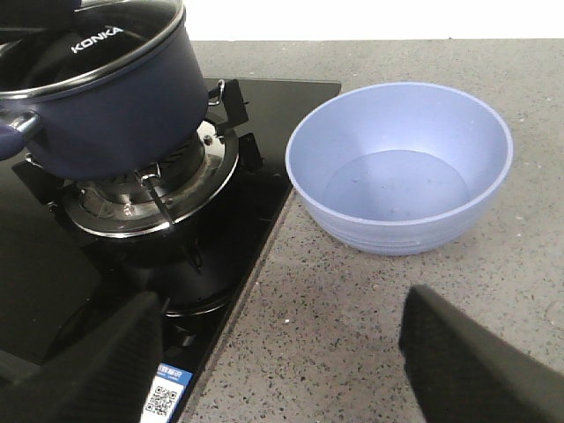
end-effector offset to the pot at <104, 92> - 12.0 cm to the left, then 3.7 cm up, then 20.5 cm forward
forward gap from fingertips along the tool axis to the bowl at <397, 165> - 25.5 cm
L/R offset from the gripper to the bowl at <397, 165> - 9.8 cm to the right
